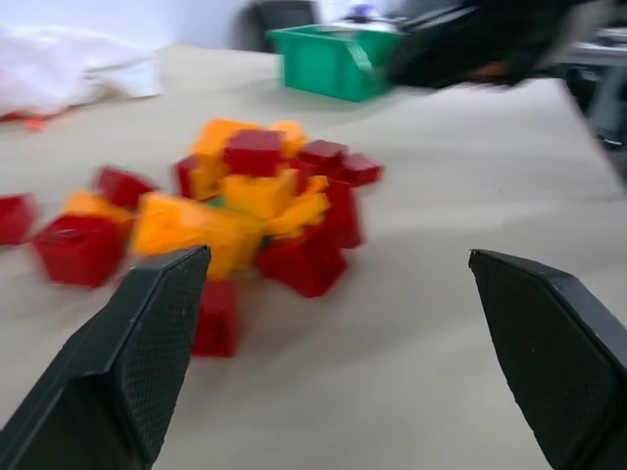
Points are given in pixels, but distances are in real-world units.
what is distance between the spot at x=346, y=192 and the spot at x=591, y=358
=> 16.7 centimetres
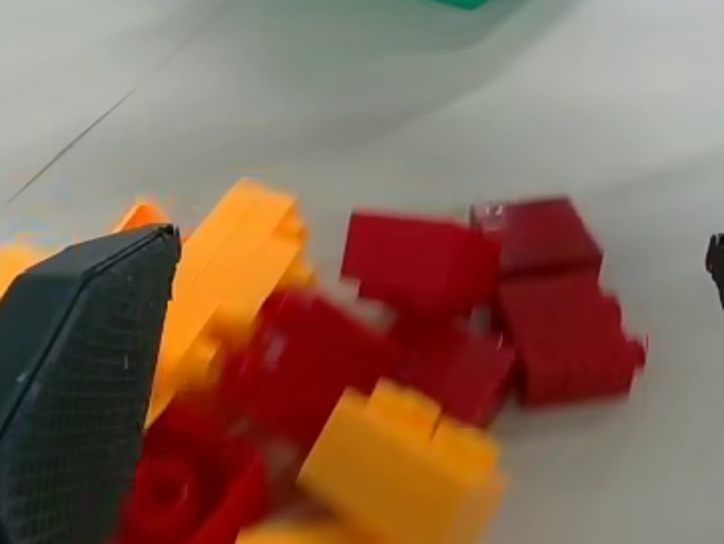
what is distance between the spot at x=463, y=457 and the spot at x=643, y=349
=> 7.0 centimetres
